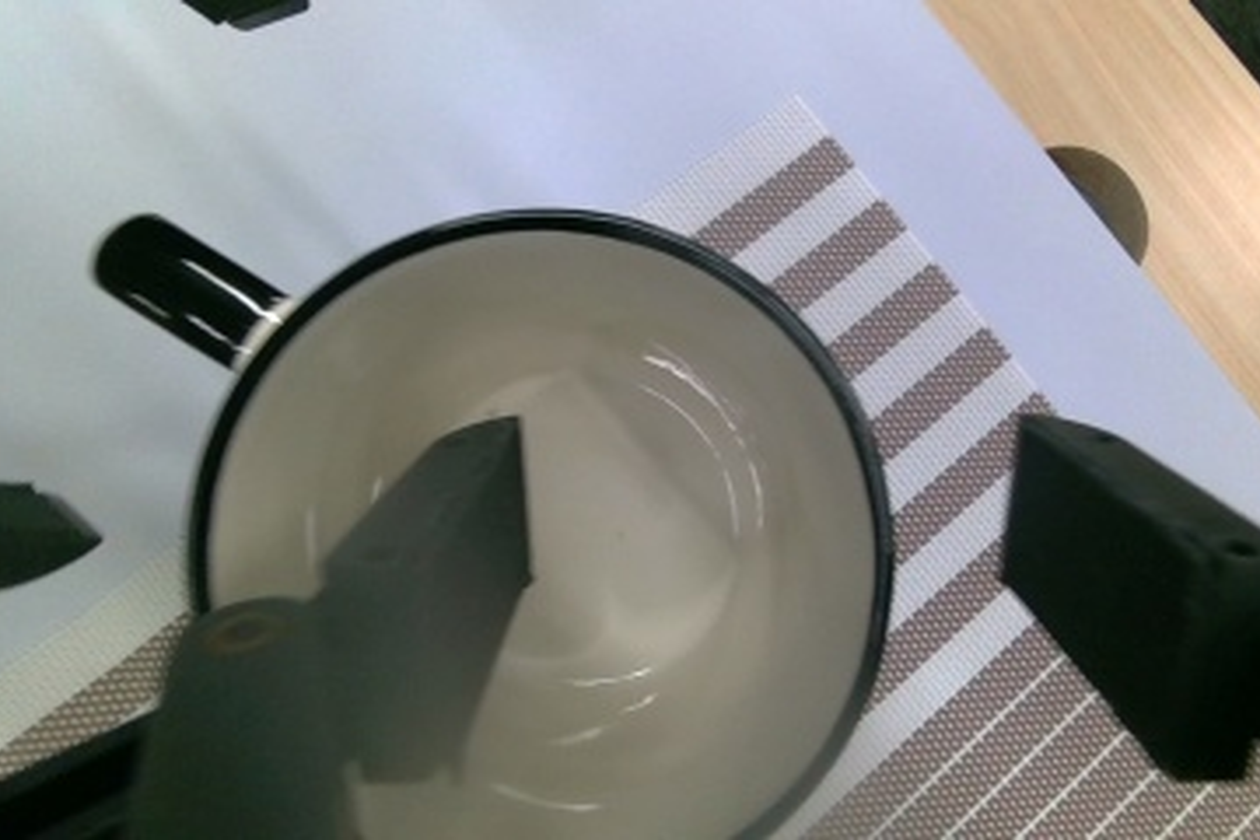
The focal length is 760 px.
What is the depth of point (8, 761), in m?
0.171
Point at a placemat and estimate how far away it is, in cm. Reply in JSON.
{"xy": [992, 754], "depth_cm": 19.4}
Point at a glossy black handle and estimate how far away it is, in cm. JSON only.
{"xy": [162, 271], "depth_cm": 10.9}
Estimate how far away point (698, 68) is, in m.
0.210
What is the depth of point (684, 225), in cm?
20.3
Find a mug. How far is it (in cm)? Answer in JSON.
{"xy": [677, 691], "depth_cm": 18.2}
